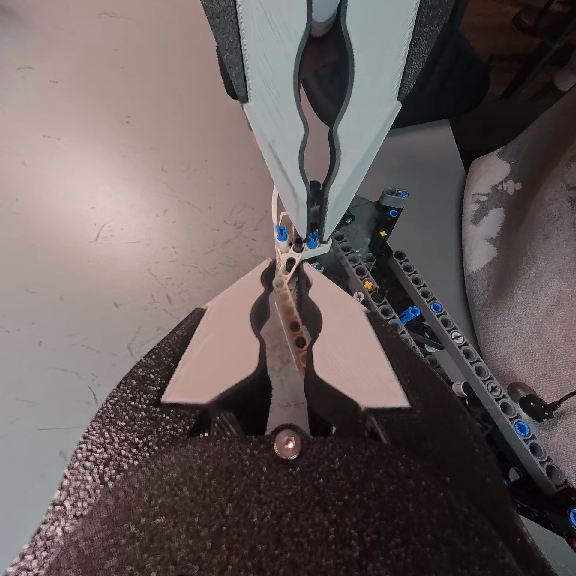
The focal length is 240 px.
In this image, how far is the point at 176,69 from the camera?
0.845ft

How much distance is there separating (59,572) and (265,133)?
0.128 meters

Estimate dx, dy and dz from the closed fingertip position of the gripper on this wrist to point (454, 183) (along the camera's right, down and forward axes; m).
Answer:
(0.152, -0.081, 0.068)

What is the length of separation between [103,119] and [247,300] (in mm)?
269

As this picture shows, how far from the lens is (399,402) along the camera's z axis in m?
0.064

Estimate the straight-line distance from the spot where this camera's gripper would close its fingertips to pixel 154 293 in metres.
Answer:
0.107

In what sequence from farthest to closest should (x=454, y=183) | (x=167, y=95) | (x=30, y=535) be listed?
(x=167, y=95)
(x=454, y=183)
(x=30, y=535)

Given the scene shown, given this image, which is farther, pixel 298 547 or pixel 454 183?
pixel 454 183

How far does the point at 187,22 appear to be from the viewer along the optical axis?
281 mm

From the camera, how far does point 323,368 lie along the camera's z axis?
7.3 centimetres

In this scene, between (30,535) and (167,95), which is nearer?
(30,535)

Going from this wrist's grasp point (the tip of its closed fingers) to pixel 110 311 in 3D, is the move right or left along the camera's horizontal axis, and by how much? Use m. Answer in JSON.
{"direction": "left", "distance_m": 0.131}

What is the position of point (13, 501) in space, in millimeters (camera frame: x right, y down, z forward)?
(-161, 125, 142)

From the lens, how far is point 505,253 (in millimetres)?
171

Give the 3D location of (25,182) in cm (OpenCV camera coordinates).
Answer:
(-22.8, -9.2, 21.0)

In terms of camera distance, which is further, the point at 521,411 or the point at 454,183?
the point at 454,183

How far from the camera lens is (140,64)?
258 mm

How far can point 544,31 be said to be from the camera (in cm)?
139.5

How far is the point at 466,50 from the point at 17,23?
0.491 m

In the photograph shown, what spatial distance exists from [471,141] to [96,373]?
1.528ft

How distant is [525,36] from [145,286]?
2.438 metres

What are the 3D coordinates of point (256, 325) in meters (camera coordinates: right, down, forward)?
(-0.012, 0.015, 0.096)

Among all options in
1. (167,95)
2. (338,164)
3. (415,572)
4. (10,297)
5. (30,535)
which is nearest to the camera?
(415,572)

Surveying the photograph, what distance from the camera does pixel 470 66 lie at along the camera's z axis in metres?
0.241

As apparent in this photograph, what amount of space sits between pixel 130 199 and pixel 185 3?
28.1cm

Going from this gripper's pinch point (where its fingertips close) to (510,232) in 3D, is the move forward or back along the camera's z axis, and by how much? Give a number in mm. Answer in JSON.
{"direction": "forward", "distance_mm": 22}

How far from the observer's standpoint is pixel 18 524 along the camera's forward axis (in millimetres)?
139
